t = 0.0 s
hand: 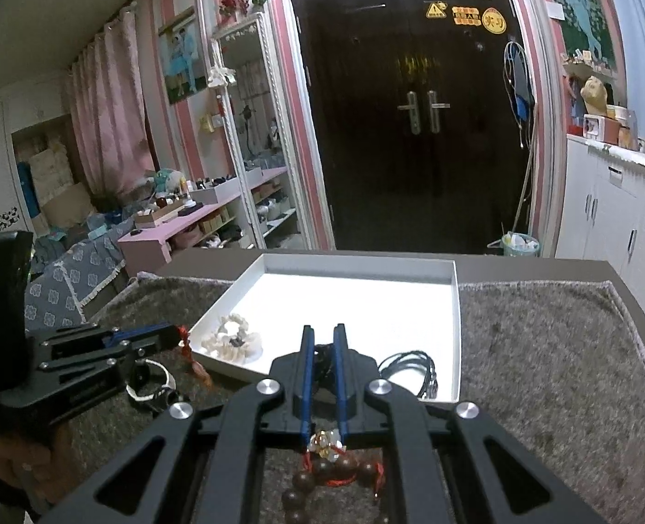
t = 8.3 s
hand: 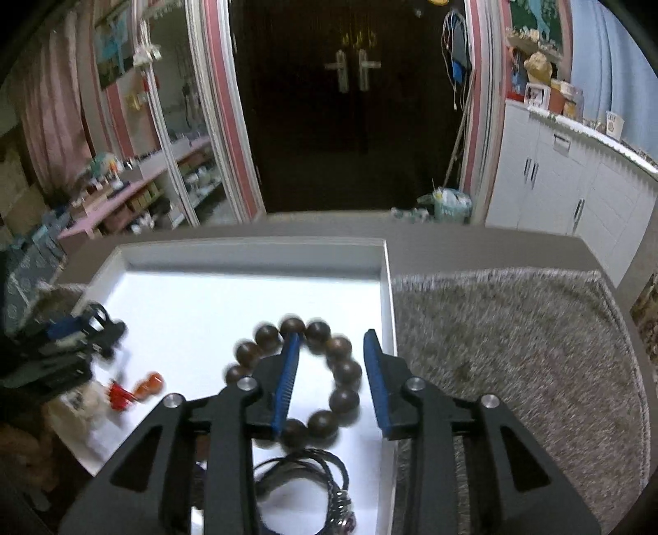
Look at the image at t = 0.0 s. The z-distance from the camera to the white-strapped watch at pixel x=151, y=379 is 31 cm.
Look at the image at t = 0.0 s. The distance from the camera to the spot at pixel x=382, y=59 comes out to 140 cm.
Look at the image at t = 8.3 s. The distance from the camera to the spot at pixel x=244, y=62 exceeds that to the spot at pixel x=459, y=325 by 94 cm.
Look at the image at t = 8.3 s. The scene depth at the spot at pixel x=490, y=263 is 24 cm.
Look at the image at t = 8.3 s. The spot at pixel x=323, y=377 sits 16 cm from the camera.
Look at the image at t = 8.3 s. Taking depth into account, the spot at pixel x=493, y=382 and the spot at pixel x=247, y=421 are 17 cm apart.
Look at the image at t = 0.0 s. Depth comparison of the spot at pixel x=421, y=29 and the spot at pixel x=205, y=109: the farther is the spot at pixel x=205, y=109.
